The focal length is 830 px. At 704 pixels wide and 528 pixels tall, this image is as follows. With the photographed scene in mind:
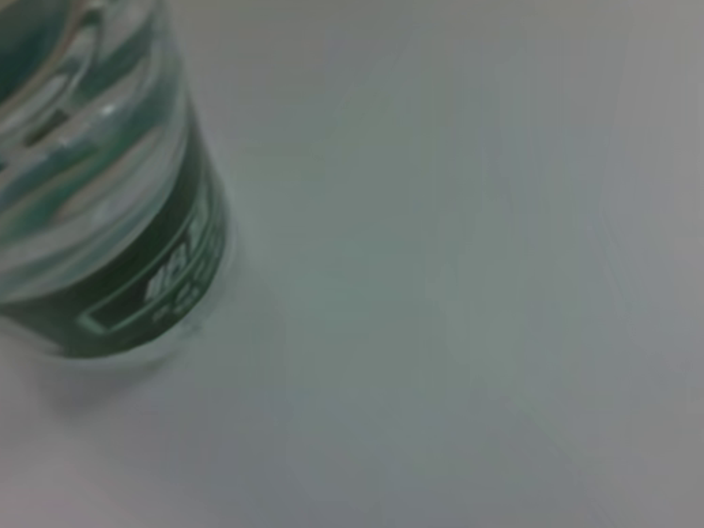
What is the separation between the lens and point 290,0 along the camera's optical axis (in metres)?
0.228

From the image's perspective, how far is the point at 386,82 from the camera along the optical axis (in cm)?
22.2

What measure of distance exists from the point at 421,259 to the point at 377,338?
0.076ft

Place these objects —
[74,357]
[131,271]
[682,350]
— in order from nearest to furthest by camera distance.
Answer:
[131,271] < [74,357] < [682,350]

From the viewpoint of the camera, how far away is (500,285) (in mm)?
208

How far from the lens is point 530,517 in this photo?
19.3 cm

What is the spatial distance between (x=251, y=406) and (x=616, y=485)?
8.7 centimetres

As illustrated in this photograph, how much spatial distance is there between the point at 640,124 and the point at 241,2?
0.362ft

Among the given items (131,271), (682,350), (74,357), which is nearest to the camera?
(131,271)

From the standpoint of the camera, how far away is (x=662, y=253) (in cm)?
21.0

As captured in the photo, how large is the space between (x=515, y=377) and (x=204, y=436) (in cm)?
7.6

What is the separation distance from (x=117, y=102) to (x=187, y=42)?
0.393 feet

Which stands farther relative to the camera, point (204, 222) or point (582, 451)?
point (582, 451)

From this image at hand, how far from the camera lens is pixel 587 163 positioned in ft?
0.709

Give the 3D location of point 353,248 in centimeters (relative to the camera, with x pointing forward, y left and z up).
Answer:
(21.0, 0.0, 0.4)

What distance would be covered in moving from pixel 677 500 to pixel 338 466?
0.078m

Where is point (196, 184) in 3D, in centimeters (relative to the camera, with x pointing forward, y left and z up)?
(15.2, 2.8, 1.5)

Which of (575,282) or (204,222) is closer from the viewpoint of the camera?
(204,222)

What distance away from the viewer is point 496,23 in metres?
0.227

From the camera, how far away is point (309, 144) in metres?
0.217

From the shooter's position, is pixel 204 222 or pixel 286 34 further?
pixel 286 34

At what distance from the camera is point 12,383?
200mm

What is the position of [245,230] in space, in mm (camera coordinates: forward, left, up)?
(211, 27, 9)
